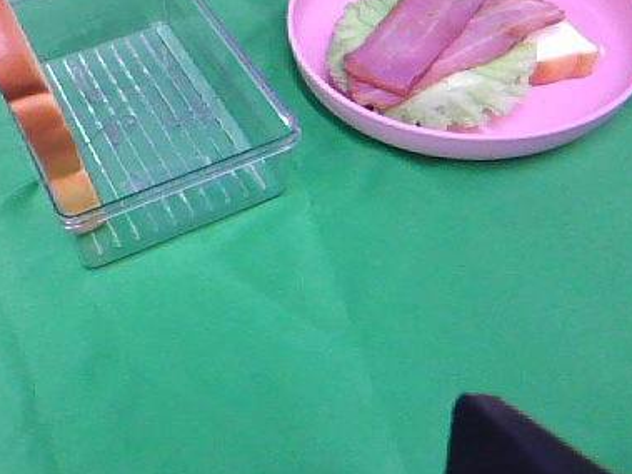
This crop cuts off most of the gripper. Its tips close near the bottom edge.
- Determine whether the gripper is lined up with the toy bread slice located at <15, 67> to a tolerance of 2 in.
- No
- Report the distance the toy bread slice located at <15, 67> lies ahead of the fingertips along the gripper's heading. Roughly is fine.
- Around 11 in
